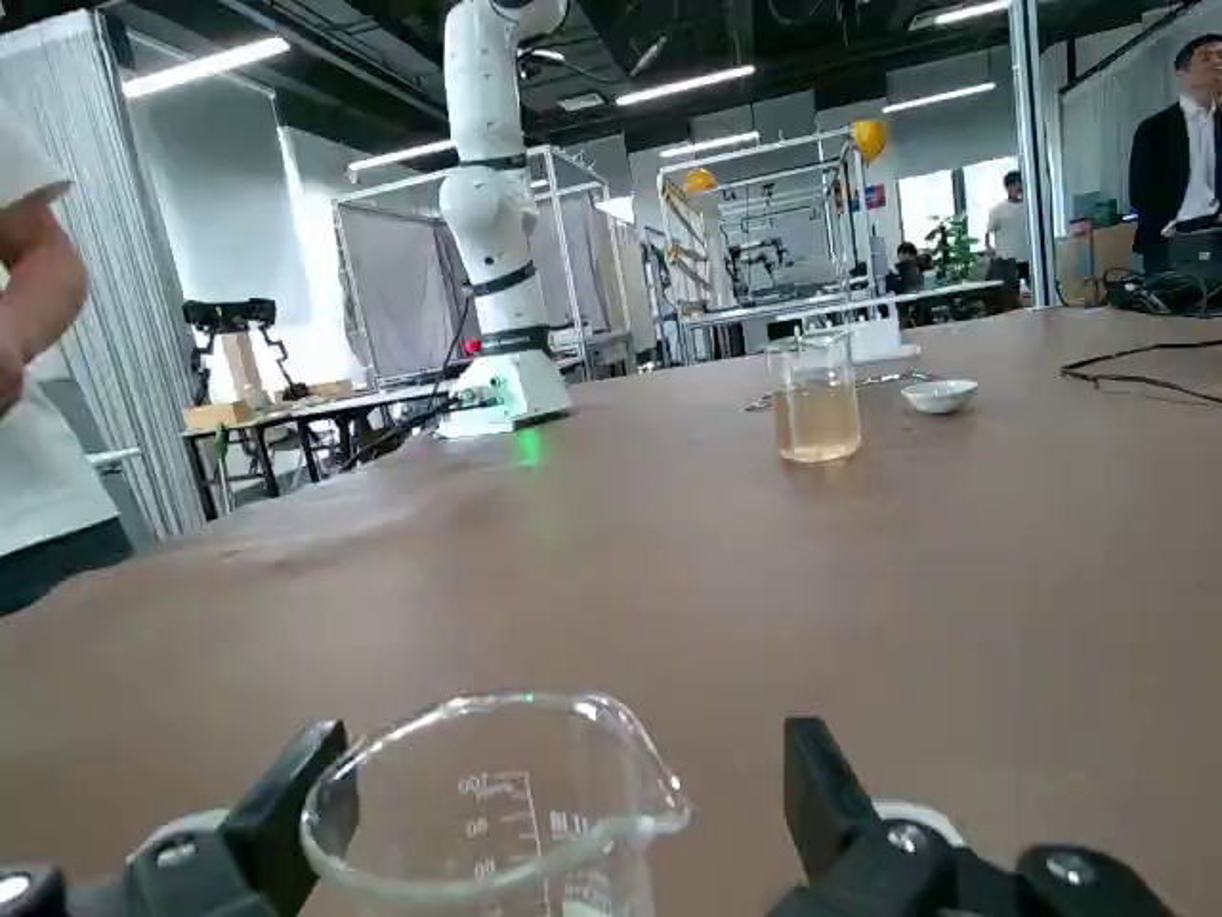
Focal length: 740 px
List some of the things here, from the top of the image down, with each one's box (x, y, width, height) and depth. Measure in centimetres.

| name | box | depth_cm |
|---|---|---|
| white small dish | [903, 380, 77, 35] | 69.6 |
| cardboard box | [183, 401, 71, 31] | 315.1 |

